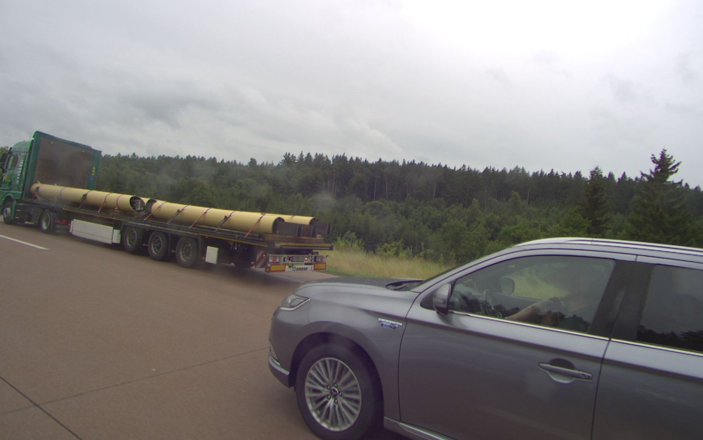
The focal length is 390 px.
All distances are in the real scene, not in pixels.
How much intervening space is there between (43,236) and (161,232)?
643 centimetres

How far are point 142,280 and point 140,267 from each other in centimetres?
193

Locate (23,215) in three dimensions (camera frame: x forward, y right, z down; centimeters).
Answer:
(1599, -1321, -14)

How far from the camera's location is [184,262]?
35.4ft

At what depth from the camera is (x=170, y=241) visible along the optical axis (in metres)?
11.5

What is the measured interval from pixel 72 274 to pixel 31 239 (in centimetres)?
678

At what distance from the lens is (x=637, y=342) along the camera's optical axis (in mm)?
3042

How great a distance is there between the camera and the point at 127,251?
512 inches

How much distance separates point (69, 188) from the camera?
1498 centimetres

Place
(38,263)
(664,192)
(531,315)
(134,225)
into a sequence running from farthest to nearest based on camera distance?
(664,192)
(134,225)
(38,263)
(531,315)

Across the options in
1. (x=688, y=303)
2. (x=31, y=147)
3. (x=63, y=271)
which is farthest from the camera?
(x=31, y=147)

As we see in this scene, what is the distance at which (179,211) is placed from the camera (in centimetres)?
1163

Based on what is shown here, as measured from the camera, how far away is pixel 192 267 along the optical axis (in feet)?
36.7

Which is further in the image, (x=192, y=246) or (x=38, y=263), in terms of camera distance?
(x=192, y=246)

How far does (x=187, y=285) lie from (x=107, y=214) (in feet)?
31.9

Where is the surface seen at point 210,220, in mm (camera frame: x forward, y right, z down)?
(10917, -3893, 29)

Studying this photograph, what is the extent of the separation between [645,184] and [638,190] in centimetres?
87

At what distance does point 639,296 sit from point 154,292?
7.31 metres

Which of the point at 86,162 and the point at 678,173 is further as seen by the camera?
the point at 678,173

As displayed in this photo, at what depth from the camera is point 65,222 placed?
14.1 metres

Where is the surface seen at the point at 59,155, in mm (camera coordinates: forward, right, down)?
(15217, -11152, -2333)

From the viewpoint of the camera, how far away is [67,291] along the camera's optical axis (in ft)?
20.9
